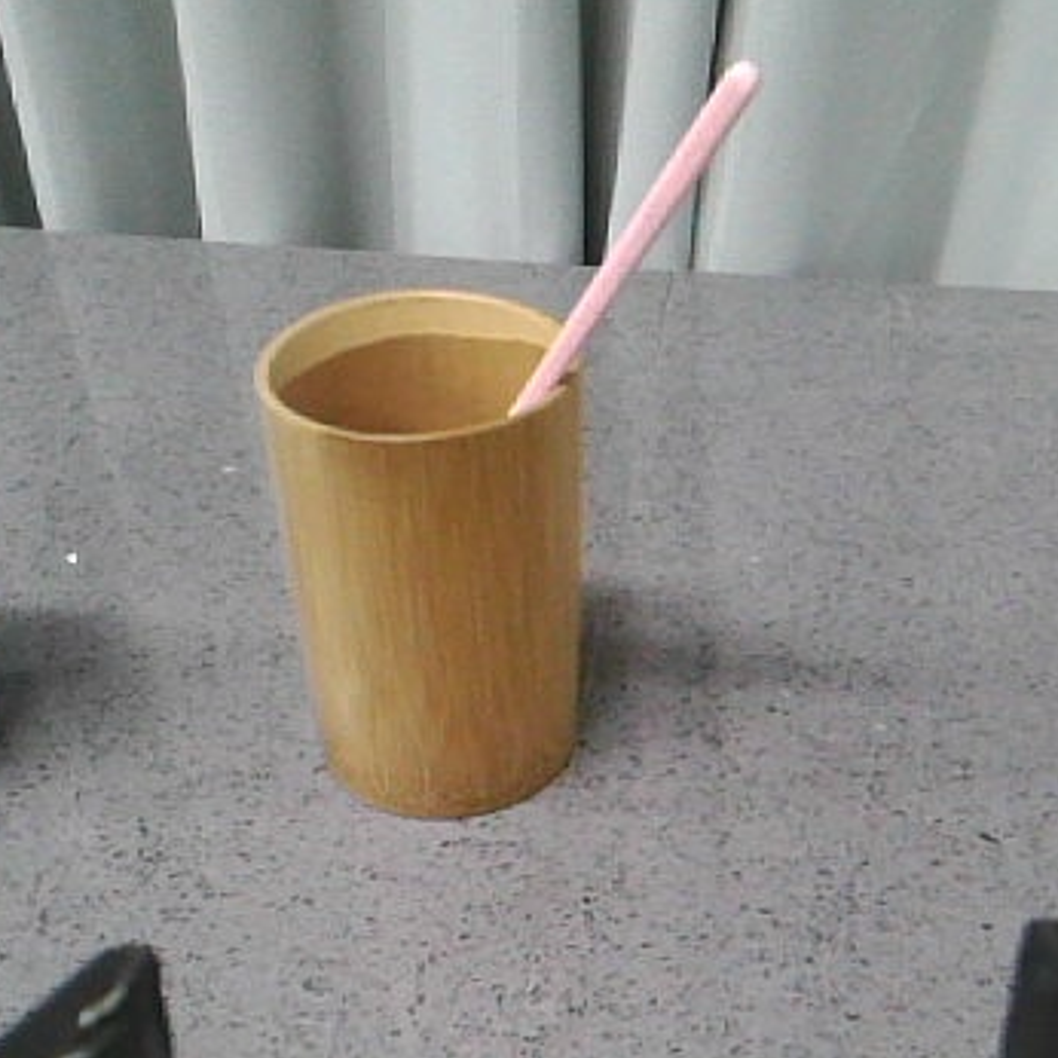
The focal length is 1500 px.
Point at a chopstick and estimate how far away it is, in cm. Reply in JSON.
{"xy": [640, 227], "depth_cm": 33.7}
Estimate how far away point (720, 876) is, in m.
0.42
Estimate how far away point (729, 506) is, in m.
0.56
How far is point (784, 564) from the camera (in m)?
0.53
